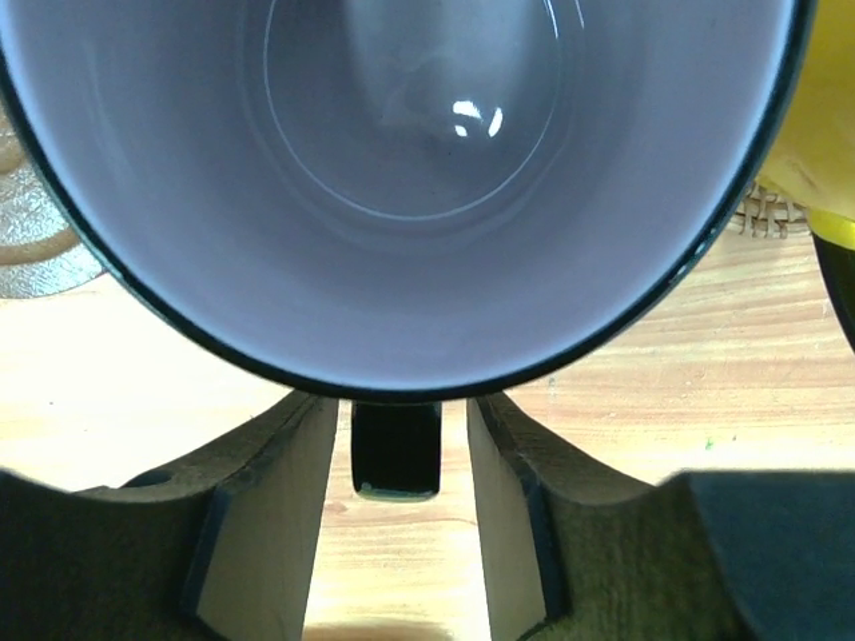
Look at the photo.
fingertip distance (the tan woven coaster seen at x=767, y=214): 0.119 m
